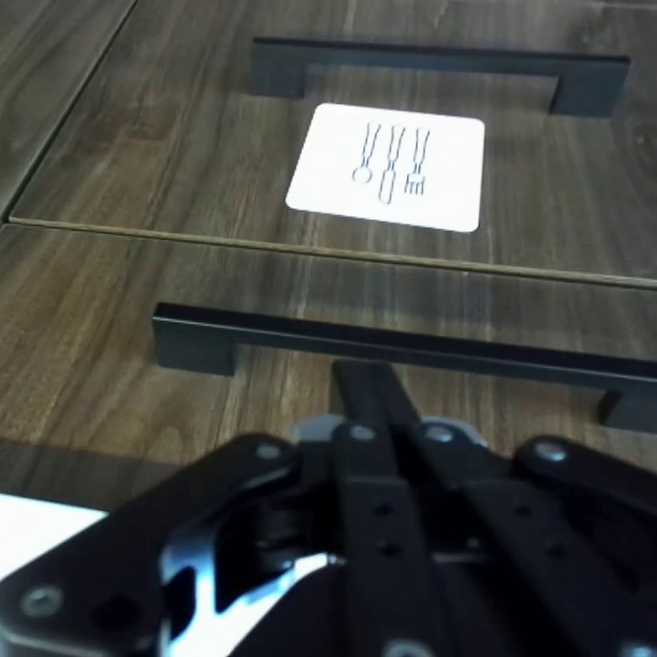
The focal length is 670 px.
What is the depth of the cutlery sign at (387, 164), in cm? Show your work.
Real size ≈ 10.3 cm
Opposite edges: (300, 153), (482, 177)
Size in pixels = √((482 − 300)² + (177 − 153)²) = 184 px
Distance = focal length × real size ÷ size in pixels = 670 × 10.3 ÷ 184 = 37.5 cm
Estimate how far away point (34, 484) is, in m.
0.266
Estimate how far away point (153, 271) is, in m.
0.338
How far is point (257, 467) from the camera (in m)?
0.114
